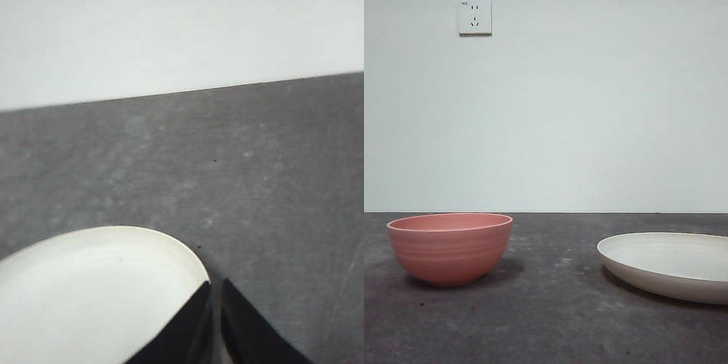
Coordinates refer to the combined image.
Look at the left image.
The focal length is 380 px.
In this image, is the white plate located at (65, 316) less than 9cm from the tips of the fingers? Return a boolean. False
